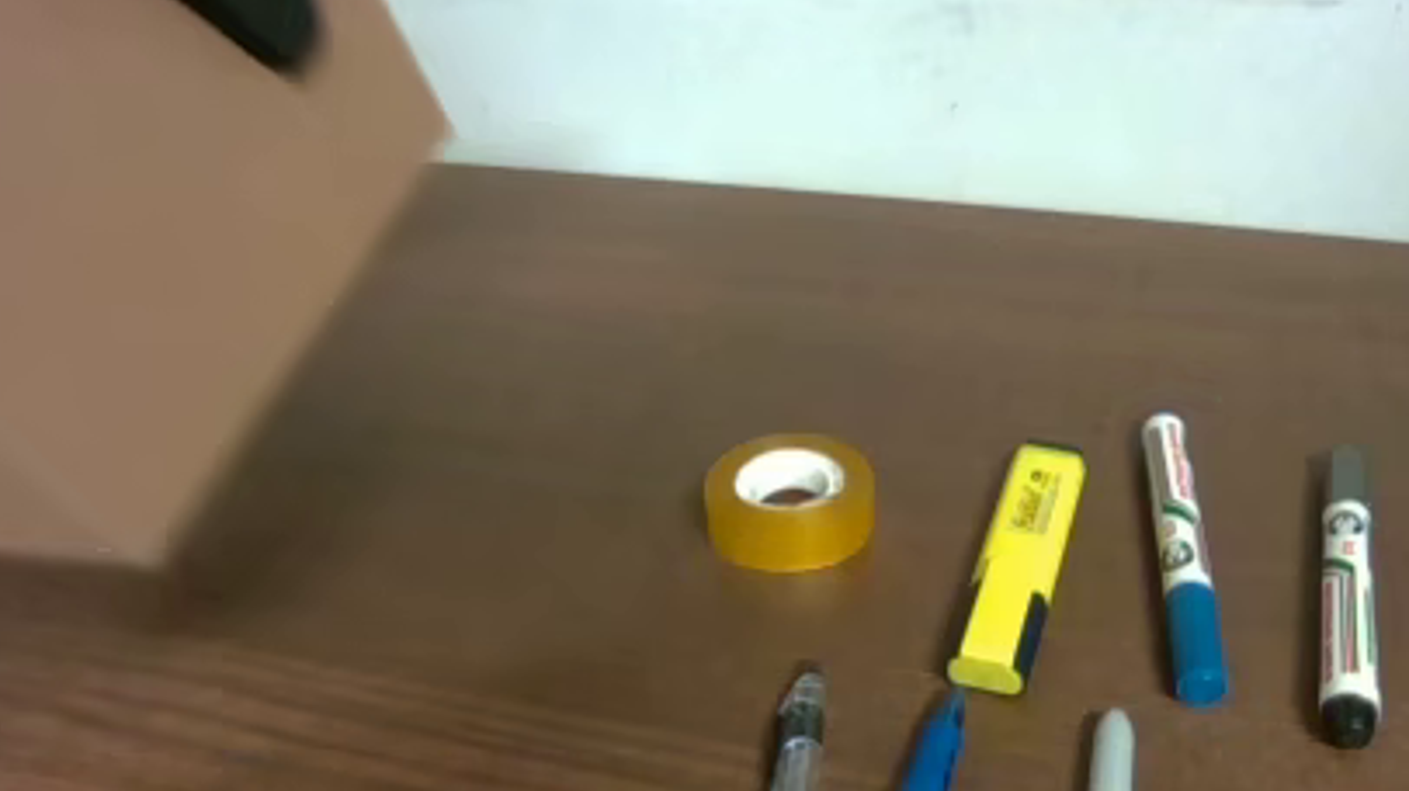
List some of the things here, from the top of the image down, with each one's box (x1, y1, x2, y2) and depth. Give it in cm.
blue and white marker: [1142, 413, 1229, 708], 34.1 cm
yellow tape roll: [704, 434, 875, 572], 38.4 cm
yellow box: [947, 444, 1086, 694], 36.4 cm
black and white marker: [1319, 448, 1381, 749], 33.0 cm

